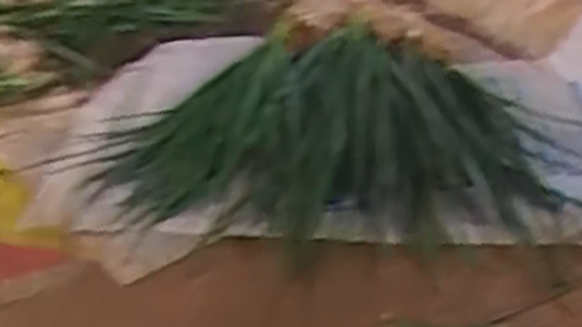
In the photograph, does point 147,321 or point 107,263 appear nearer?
point 147,321

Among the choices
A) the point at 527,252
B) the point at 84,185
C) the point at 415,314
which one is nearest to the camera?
the point at 415,314

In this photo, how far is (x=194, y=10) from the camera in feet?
6.005

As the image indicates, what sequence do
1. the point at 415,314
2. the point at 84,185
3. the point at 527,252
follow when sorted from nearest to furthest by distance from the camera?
the point at 415,314 → the point at 527,252 → the point at 84,185

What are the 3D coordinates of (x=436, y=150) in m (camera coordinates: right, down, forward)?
(0.200, -0.018, 1.238)

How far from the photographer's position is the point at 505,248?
3.730 ft

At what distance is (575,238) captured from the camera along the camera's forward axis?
1153 mm

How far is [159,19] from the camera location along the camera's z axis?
5.765 feet

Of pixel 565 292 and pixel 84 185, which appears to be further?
pixel 84 185

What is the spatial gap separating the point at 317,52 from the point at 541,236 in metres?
0.468

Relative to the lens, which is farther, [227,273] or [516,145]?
[516,145]

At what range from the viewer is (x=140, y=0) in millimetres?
1766

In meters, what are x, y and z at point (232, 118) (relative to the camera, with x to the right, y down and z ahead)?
(-0.085, -0.066, 1.306)

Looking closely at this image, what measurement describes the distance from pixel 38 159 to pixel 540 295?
75.3 centimetres

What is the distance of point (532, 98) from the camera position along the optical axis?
4.721 feet

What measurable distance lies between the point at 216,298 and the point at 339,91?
40.5 cm

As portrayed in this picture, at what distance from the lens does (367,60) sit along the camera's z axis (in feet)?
4.622

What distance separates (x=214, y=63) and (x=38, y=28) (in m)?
0.387

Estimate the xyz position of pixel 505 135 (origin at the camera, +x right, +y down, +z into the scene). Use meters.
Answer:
(0.315, -0.041, 1.315)

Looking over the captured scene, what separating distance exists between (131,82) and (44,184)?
0.323m

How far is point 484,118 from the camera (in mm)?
1356

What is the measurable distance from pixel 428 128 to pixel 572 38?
439 millimetres

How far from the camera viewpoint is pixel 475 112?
4.504 feet
